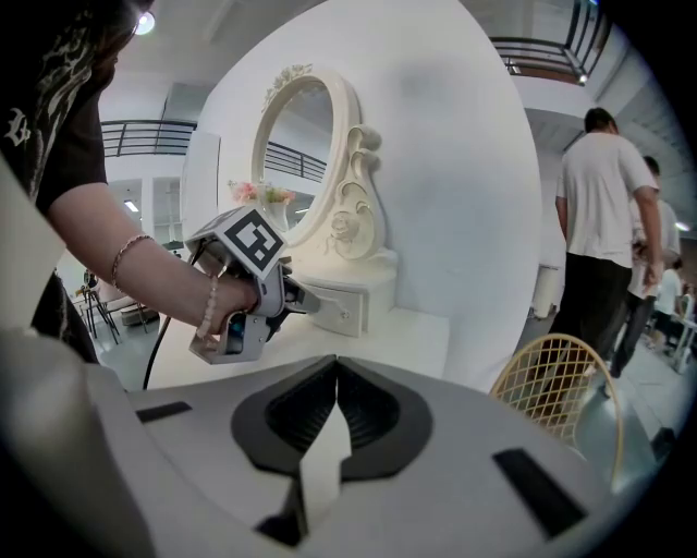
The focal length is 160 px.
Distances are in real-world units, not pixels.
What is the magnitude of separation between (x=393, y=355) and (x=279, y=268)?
18.8 centimetres

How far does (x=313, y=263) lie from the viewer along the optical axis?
45.7cm

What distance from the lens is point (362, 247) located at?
355 millimetres

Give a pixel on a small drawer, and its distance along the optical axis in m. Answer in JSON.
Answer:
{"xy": [340, 312], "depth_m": 0.263}

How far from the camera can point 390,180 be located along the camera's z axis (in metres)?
0.325

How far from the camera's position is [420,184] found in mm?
291

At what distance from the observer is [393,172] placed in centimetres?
31.7

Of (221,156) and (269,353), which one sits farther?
(221,156)

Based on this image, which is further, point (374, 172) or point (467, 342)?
point (374, 172)

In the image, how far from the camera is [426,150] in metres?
0.266

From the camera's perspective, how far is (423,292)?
1.087 feet

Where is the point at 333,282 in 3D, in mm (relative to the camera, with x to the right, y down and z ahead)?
(-16, 6, 256)

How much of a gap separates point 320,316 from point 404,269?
204 millimetres

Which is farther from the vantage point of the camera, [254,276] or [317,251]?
[317,251]

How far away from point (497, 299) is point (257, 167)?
0.902 m

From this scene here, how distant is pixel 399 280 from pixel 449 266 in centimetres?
11.1

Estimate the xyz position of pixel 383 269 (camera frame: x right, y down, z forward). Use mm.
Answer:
(82, -20, 330)

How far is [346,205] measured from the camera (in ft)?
1.184
